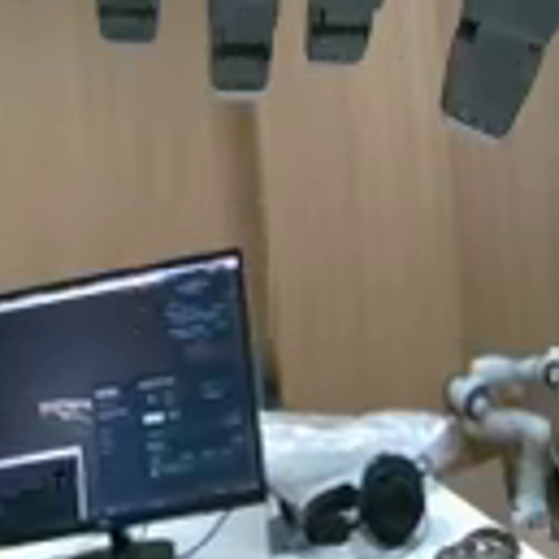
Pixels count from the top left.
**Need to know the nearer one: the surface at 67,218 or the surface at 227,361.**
surface at 227,361

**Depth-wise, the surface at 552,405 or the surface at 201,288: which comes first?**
surface at 201,288

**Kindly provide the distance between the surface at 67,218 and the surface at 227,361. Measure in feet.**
6.3

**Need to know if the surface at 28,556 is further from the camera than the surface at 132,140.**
no

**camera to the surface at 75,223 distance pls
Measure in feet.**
8.9

